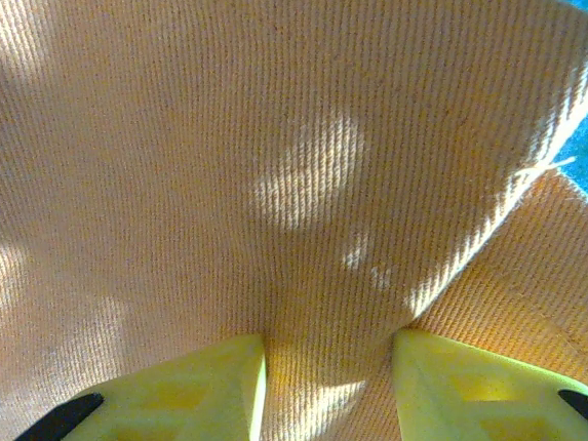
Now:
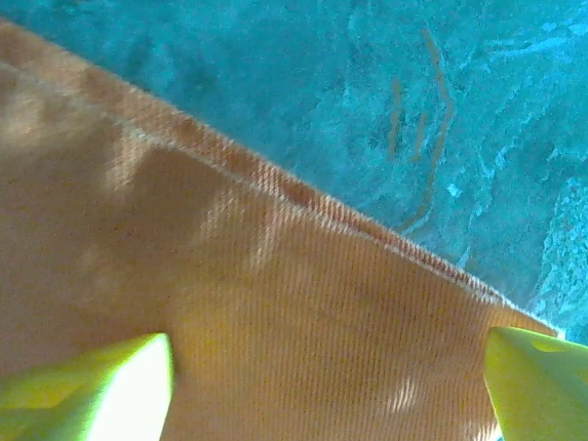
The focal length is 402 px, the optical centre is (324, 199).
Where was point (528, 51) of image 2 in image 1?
out of view
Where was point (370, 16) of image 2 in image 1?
out of view
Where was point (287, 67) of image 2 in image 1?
out of view
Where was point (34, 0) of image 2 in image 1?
out of view
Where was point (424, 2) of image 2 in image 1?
out of view
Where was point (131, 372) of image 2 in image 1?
on the gripper
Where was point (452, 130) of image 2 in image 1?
out of view
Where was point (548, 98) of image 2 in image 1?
out of view
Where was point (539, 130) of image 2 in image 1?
out of view
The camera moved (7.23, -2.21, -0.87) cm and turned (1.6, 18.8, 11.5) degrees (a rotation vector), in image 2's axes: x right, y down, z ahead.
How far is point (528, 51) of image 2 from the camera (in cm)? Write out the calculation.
Match in image 1: out of view, so can't triangulate
Depth by eye ~ 9.1 cm
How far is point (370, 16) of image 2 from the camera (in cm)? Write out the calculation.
Match in image 1: out of view, so can't triangulate
Depth by eye ~ 8.6 cm
